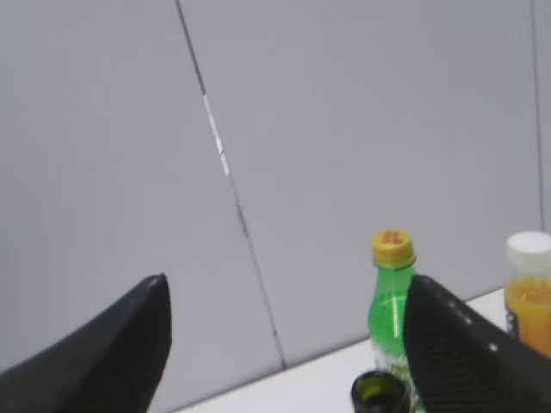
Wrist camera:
Q1. How far apart are the jaw tips and the bottle at (394, 257)? Tell me briefly.
A1. Distance from the claw tips to the bottle at (394, 257) is estimated at 0.219 meters.

